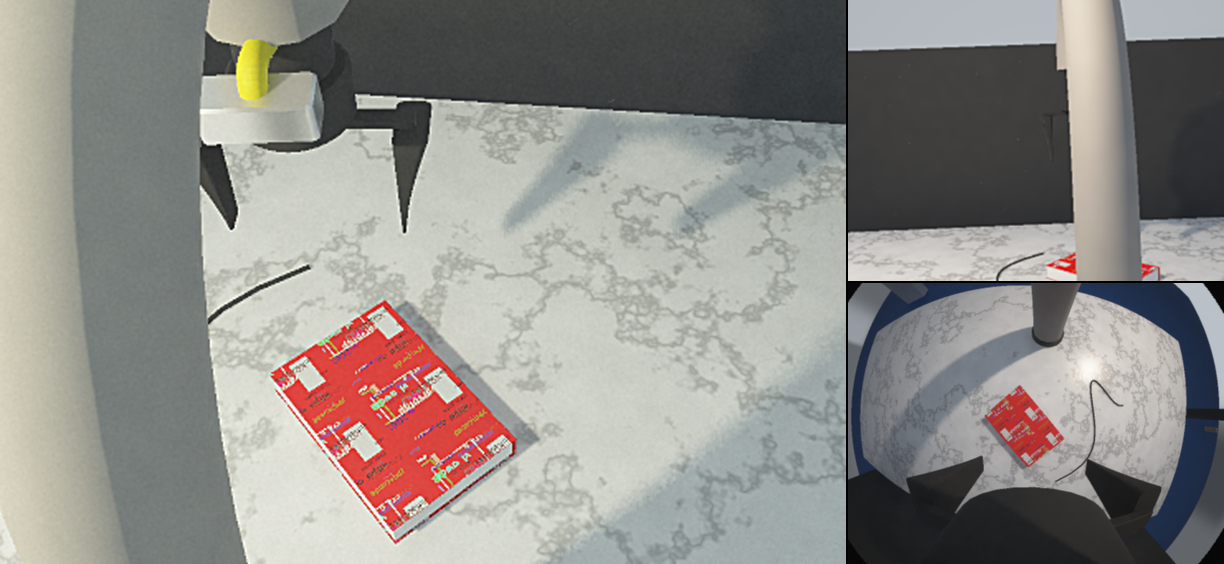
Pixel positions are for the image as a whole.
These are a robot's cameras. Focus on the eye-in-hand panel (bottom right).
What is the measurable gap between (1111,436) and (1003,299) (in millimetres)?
565

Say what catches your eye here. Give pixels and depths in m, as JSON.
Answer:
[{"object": "book", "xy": [1024, 426], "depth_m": 0.325}]

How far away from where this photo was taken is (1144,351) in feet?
1.09

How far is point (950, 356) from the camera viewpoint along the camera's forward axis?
1.089 feet

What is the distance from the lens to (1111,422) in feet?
1.15

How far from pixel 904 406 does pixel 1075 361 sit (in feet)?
2.04

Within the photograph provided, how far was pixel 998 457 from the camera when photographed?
0.36m

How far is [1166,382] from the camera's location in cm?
34.0

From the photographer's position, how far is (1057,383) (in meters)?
0.34

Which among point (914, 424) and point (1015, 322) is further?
point (914, 424)

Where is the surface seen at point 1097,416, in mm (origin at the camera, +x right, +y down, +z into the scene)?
(168, -19, 349)

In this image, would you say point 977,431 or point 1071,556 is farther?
point 977,431

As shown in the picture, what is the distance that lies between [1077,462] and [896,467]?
0.76m

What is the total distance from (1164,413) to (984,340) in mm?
667

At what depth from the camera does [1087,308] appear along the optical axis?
0.32m

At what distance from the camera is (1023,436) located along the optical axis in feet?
1.07

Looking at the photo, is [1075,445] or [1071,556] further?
[1075,445]

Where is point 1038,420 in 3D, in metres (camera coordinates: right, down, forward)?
(0.006, -0.007, 0.324)
